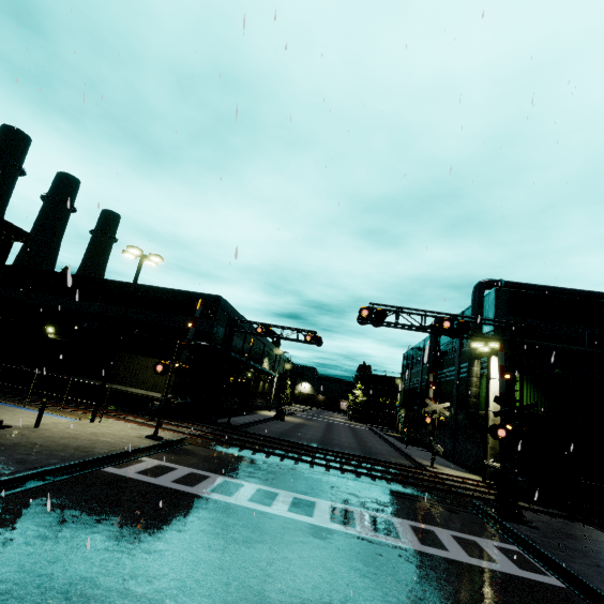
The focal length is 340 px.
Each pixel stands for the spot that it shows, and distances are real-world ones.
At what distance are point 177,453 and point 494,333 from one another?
24966 mm

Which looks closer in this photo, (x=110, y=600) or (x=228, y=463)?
(x=110, y=600)

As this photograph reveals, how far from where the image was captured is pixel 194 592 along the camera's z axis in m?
5.93

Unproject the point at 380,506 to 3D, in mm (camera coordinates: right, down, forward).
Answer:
(3200, 8430, 13945)

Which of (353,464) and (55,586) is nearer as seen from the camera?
(55,586)

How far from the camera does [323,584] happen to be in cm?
711

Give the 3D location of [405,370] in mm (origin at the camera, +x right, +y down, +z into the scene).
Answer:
(19345, 13205, 64994)

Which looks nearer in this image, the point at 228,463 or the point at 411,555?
the point at 411,555

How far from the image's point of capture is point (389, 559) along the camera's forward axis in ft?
29.5

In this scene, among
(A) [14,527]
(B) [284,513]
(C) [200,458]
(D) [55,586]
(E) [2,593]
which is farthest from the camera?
(C) [200,458]

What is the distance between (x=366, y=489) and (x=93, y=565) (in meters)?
13.0

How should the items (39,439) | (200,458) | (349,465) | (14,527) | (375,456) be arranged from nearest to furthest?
(14,527)
(39,439)
(200,458)
(349,465)
(375,456)

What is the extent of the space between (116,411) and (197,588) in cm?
1965

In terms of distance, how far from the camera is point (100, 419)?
19.5 metres

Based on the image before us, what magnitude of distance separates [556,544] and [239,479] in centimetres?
1187

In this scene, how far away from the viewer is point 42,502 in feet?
26.8

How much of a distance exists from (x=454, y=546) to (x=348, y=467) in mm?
9743

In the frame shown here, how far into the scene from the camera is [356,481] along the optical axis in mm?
17643

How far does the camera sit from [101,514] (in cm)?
817

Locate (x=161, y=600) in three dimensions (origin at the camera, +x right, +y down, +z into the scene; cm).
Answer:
(-237, 504, 555)

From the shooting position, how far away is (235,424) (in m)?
29.3

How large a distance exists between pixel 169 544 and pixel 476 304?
29.0 m

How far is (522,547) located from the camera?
11978mm
